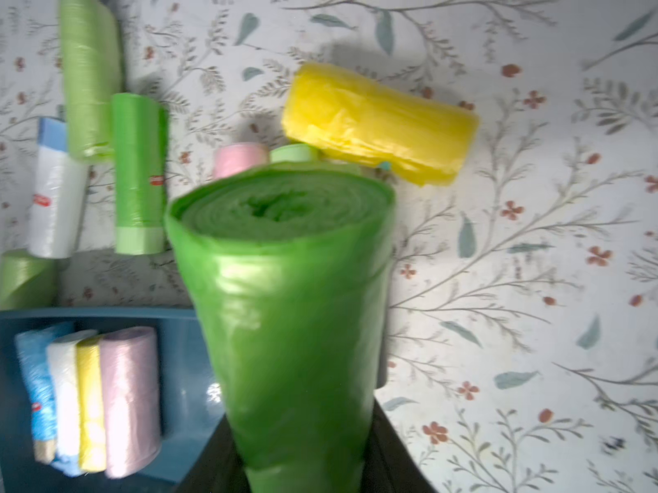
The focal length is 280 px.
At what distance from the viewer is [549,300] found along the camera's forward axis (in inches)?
8.73

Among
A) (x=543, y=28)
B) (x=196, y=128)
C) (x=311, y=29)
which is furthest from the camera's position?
(x=196, y=128)

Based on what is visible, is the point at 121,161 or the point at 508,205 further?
the point at 121,161

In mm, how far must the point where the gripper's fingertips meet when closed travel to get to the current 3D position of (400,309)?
166

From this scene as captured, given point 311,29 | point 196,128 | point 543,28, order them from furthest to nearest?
point 196,128
point 311,29
point 543,28

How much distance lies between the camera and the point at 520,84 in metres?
0.212

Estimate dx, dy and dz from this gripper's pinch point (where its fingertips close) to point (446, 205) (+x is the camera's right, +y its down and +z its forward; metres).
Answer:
(0.100, -0.081, 0.135)

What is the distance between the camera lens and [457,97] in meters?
0.222

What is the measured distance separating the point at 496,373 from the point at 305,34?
31.2cm

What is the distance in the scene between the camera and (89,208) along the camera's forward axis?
318 mm

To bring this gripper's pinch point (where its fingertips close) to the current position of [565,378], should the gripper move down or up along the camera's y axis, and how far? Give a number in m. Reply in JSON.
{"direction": "down", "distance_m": 0.044}

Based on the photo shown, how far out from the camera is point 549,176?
21.4cm

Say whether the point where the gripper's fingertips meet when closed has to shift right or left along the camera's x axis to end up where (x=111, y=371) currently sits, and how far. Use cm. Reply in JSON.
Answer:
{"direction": "left", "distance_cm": 21.1}

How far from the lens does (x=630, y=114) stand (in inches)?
7.91

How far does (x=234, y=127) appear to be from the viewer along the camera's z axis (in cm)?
26.6

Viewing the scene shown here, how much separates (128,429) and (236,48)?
0.367 metres

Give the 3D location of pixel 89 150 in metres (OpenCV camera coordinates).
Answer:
(-0.236, -0.088, 0.253)

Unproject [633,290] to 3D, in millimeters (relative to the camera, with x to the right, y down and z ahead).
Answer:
(211, 29, 210)

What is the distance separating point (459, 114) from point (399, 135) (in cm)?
3.9

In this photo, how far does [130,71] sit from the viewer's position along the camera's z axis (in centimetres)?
28.7

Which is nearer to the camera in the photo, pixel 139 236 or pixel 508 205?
pixel 508 205

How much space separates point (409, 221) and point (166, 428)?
34.6cm

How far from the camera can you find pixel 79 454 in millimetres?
287

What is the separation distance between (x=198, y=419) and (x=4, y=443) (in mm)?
221

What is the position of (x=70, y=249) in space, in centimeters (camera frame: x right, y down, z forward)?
(-31.6, 0.4, 31.4)

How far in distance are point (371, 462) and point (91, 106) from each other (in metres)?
0.350
